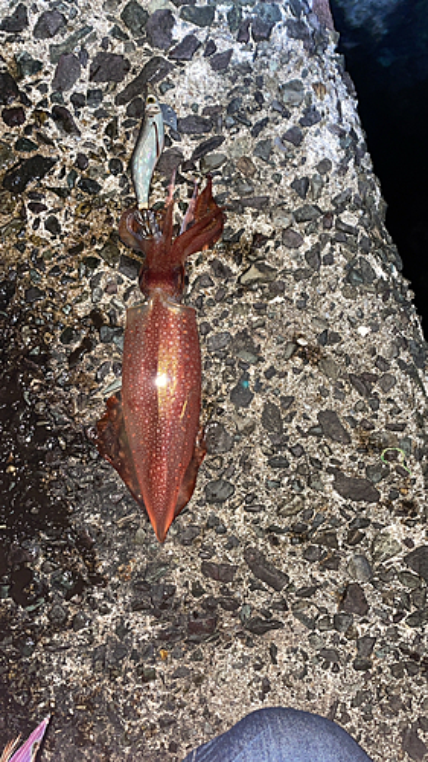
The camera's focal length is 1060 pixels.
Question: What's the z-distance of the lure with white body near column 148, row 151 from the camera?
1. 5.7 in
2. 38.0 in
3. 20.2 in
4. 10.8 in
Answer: 2. 38.0 in

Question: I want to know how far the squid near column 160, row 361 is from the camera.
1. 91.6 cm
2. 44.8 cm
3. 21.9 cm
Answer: 1. 91.6 cm

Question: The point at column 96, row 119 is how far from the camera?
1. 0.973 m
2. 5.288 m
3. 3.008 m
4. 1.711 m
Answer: 1. 0.973 m

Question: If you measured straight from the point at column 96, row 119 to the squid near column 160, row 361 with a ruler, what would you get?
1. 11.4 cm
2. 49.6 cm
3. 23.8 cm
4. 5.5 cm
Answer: 3. 23.8 cm

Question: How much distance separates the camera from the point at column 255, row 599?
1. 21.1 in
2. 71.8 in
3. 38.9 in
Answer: 3. 38.9 in

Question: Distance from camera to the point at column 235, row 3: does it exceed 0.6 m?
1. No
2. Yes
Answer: 2. Yes

